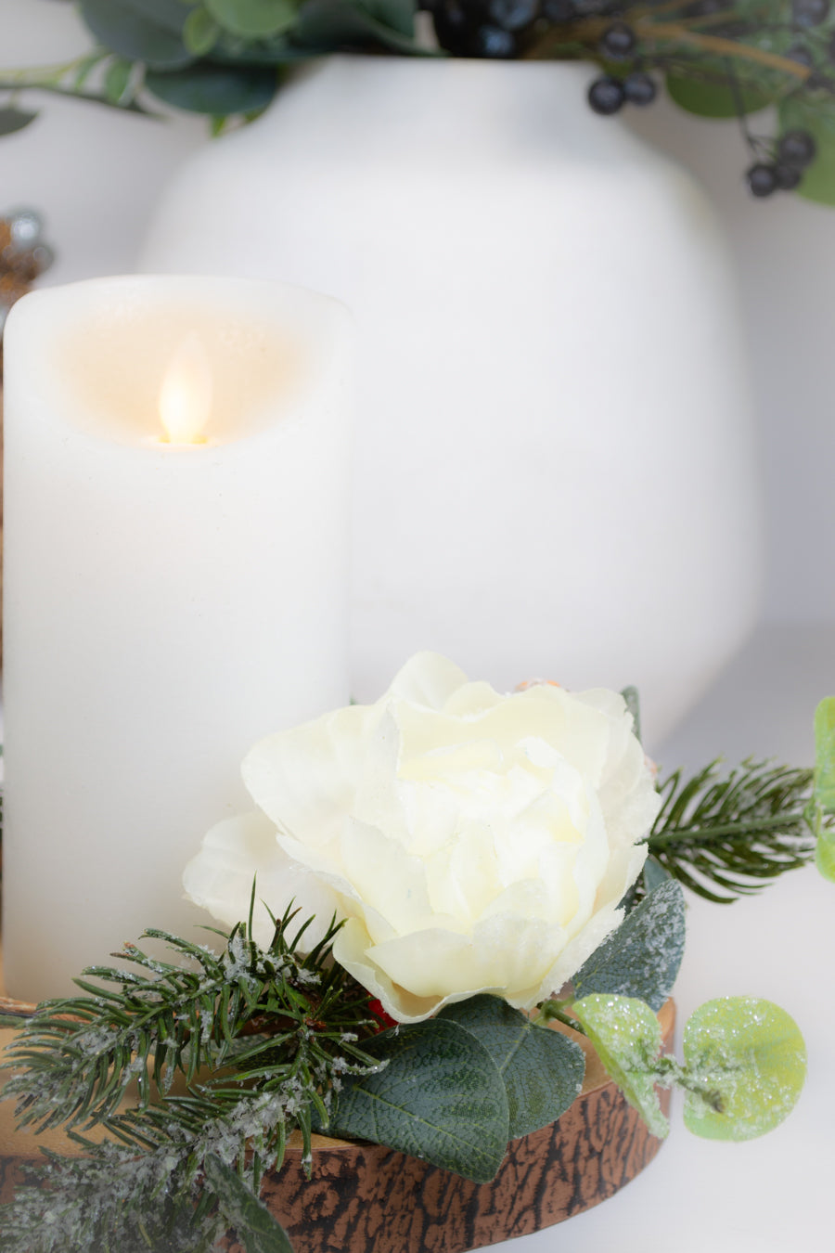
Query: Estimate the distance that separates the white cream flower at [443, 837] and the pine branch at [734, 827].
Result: approximately 11.3 centimeters
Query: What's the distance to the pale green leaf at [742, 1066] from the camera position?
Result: approximately 37.2 centimeters
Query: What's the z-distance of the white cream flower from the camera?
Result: approximately 39.0 centimeters
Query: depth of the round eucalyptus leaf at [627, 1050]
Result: approximately 36.8 centimeters
